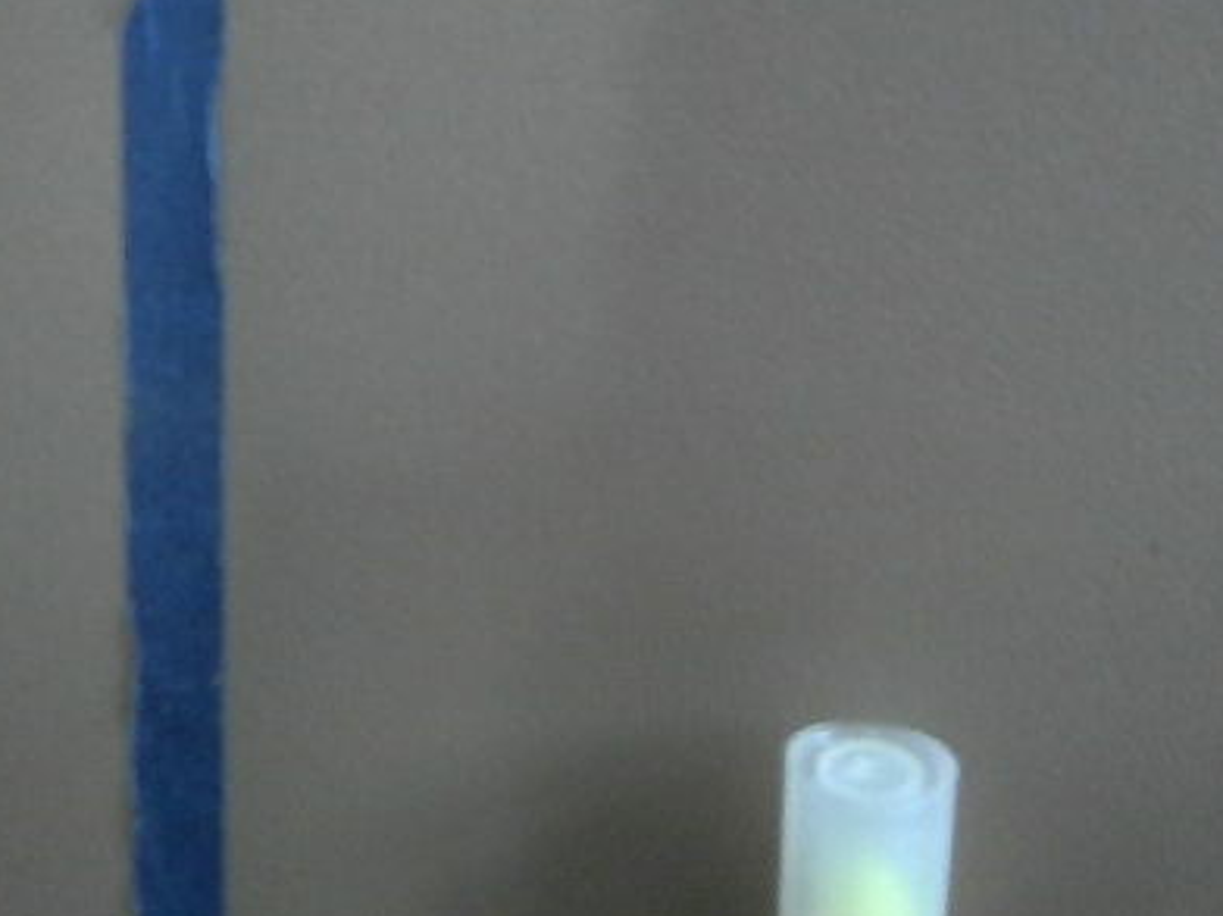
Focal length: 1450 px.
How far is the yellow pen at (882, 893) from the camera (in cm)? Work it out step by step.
True size ≈ 1.6 cm
Edges: (775, 889), (947, 897)
Size in pixels = √((947 - 775)² + (897 - 889)²) = 172 px
Depth = focal length · true size / size in pixels = 1450 · 1.6 / 172 = 13.5 cm
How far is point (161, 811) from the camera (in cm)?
15.2
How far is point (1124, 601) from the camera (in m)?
0.141
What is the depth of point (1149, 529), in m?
0.139
